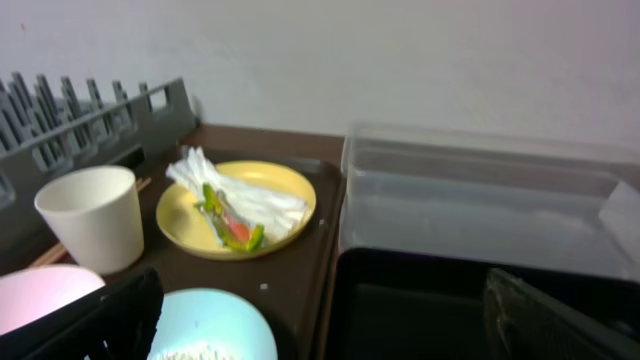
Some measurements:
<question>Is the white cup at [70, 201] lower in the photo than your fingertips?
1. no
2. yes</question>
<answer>1. no</answer>
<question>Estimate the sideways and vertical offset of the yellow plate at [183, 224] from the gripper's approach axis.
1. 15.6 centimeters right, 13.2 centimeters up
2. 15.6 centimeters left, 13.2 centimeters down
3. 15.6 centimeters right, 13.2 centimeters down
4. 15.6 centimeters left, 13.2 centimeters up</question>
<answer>2. 15.6 centimeters left, 13.2 centimeters down</answer>
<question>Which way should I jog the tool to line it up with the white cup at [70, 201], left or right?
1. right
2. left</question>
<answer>2. left</answer>
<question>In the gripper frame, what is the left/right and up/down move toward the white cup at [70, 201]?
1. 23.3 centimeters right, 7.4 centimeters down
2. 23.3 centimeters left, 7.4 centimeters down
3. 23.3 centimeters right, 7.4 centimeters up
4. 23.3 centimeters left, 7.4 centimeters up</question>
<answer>2. 23.3 centimeters left, 7.4 centimeters down</answer>
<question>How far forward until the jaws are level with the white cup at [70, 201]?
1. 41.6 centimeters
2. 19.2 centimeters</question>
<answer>2. 19.2 centimeters</answer>
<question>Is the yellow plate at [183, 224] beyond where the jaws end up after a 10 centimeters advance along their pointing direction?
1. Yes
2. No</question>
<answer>1. Yes</answer>
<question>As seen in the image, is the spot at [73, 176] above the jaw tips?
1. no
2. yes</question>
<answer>2. yes</answer>
